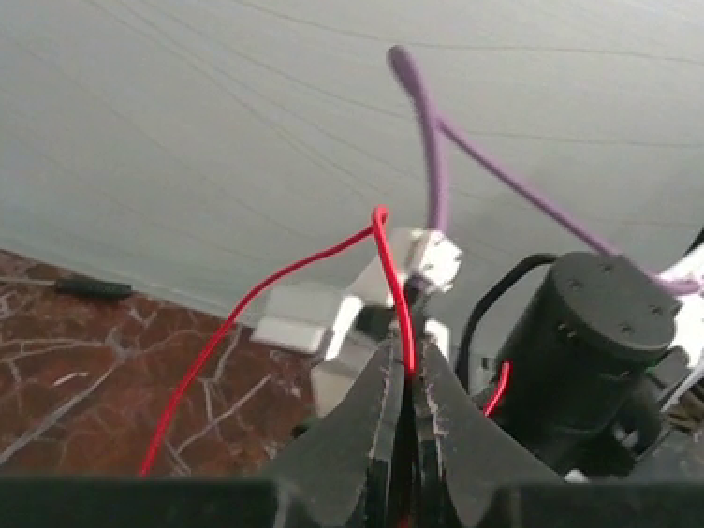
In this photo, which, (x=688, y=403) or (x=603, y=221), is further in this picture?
(x=688, y=403)

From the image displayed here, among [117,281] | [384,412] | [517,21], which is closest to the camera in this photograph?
[384,412]

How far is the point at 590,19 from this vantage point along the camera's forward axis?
0.650 metres

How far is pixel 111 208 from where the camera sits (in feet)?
2.730

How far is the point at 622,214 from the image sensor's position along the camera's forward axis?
0.775 m

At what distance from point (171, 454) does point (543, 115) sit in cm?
47.5

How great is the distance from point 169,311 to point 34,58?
0.930ft

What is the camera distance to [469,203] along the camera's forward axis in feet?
2.565

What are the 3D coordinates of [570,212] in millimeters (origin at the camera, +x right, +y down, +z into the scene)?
(237, -56, 778)

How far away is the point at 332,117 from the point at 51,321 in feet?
1.123

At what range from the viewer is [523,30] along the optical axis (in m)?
0.662

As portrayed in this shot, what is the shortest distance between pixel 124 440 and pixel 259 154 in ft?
1.013

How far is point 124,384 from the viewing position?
715 mm

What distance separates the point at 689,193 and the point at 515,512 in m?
0.808

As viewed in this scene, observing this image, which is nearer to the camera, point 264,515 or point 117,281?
point 264,515

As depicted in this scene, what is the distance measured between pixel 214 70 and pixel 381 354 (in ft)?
2.067

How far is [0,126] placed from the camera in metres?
0.783

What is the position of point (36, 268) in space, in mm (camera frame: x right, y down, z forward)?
(-328, 5, 791)

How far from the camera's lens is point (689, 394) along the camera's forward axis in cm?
89.9

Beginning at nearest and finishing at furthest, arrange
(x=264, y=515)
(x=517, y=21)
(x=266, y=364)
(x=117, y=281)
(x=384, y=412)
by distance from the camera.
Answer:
(x=264, y=515), (x=384, y=412), (x=517, y=21), (x=266, y=364), (x=117, y=281)

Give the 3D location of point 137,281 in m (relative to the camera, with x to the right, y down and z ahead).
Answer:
(-0.243, 0.020, 0.858)

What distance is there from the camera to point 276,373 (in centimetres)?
78.4

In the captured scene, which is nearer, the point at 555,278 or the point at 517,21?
the point at 555,278
